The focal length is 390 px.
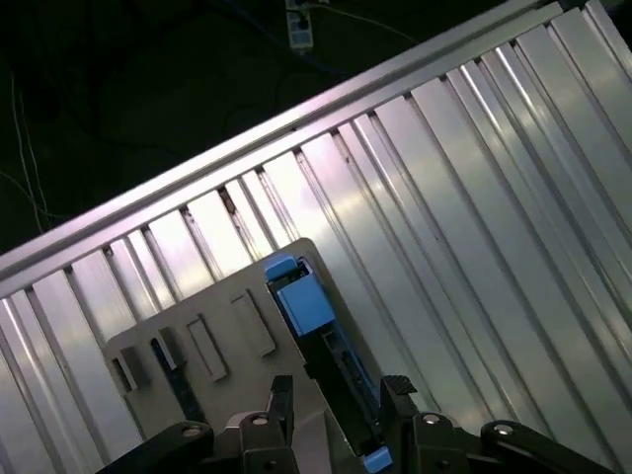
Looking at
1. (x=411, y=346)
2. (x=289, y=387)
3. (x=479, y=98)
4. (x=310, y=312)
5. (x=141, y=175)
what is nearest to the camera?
(x=289, y=387)

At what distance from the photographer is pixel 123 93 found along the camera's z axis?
4.056ft

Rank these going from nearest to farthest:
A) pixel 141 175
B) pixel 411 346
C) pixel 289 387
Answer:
pixel 289 387 → pixel 411 346 → pixel 141 175

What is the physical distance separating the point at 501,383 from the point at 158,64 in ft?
4.295

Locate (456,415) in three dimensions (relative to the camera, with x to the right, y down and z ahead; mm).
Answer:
(129, 157, 351)

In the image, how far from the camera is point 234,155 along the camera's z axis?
1.233 feet

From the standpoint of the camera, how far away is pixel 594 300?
36.2cm

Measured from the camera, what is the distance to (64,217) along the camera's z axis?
1.204 m

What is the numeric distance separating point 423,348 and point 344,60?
3.678ft

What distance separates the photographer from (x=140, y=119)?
4.037 ft

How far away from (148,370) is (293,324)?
21.2 cm

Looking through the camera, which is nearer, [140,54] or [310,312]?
[310,312]

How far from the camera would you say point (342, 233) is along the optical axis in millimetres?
369

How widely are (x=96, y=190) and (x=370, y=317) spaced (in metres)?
1.148

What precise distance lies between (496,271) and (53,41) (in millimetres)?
1499

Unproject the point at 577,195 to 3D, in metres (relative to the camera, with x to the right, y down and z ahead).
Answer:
(0.252, -0.044, 0.371)

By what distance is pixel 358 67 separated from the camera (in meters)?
1.250

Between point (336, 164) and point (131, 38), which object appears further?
point (131, 38)

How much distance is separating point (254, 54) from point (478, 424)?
1223mm

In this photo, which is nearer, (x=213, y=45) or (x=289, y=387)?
(x=289, y=387)

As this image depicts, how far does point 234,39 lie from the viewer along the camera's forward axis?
1248mm

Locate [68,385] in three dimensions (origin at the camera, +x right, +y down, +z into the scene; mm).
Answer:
(-222, 131, 352)

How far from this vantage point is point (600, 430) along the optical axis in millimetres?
351
